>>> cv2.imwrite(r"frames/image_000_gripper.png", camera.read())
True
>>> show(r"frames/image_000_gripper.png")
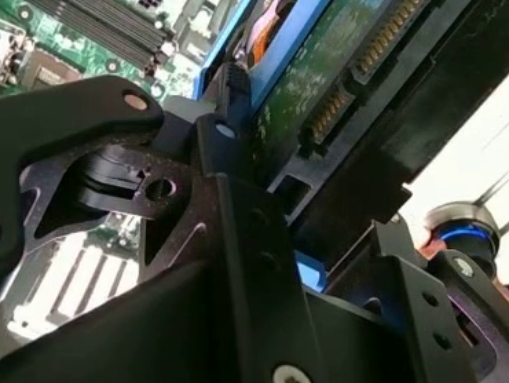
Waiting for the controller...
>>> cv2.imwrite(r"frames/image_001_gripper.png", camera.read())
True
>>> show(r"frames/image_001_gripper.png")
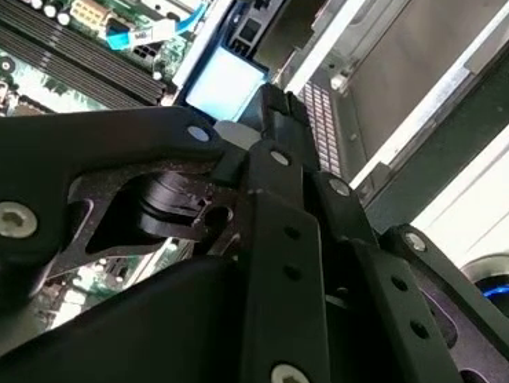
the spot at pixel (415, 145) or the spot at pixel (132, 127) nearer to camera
the spot at pixel (132, 127)
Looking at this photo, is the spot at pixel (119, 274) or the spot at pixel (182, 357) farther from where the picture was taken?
the spot at pixel (119, 274)
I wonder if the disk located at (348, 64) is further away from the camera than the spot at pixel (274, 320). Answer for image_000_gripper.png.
yes
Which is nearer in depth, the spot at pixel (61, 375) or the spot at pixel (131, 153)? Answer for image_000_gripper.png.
the spot at pixel (61, 375)
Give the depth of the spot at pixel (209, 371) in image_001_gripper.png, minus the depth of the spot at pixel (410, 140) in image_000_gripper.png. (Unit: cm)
-4.1cm
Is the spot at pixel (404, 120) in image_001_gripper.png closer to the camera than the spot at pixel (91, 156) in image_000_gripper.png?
no
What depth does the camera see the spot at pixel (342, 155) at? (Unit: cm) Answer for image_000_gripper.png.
11.7cm
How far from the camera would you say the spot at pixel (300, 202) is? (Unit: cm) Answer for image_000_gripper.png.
12.3cm
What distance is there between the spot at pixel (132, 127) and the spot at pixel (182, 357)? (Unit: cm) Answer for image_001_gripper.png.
5.0cm
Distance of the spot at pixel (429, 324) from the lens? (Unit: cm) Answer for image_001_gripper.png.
8.9cm
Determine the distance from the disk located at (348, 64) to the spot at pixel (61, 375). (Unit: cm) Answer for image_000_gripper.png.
7.9cm
